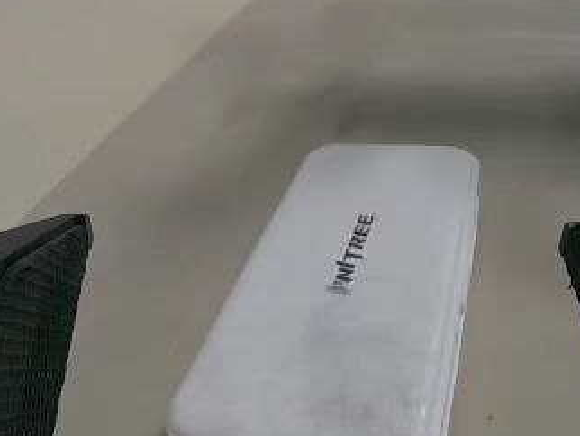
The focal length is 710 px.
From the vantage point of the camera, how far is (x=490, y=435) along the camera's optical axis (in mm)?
231

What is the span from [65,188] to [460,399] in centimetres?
26.0

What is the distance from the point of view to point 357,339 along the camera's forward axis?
0.785ft

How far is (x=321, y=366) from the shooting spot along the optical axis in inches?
9.07

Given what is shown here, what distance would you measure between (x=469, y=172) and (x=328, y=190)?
0.063 metres

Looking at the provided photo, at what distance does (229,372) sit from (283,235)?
7.6 centimetres

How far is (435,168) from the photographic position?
325mm

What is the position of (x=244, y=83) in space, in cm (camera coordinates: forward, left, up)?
(50.3, 3.3, 9.6)

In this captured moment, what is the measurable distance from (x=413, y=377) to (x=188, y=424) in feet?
0.230

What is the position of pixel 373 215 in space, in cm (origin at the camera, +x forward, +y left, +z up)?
(30.1, -3.5, 0.1)

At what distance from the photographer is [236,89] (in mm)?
495

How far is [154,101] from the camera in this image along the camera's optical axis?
19.55 inches

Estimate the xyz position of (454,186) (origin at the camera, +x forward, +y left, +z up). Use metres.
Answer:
(0.313, -0.072, 0.014)

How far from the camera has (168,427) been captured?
0.219 m

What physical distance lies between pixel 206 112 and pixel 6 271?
0.402 m

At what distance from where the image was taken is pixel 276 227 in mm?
297

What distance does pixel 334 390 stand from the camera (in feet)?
0.727

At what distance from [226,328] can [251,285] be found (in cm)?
2.4
